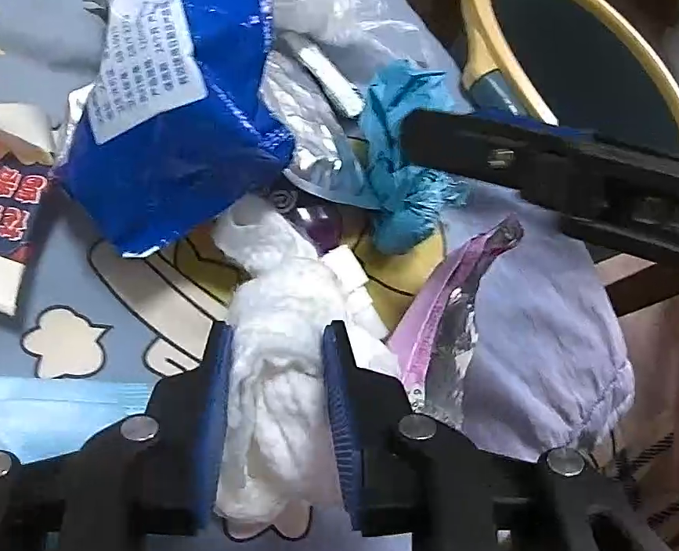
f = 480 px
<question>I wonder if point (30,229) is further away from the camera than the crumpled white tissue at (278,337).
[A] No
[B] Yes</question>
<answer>B</answer>
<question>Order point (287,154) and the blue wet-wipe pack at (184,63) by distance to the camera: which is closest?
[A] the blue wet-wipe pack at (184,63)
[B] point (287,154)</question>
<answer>A</answer>
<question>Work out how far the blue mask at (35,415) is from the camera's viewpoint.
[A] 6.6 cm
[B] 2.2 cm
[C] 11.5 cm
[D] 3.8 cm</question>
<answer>C</answer>
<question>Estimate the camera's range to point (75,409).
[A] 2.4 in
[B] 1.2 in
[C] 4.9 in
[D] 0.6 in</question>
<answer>C</answer>
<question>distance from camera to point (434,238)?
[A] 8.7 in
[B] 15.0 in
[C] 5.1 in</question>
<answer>A</answer>
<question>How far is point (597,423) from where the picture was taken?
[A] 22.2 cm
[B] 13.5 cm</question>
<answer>A</answer>
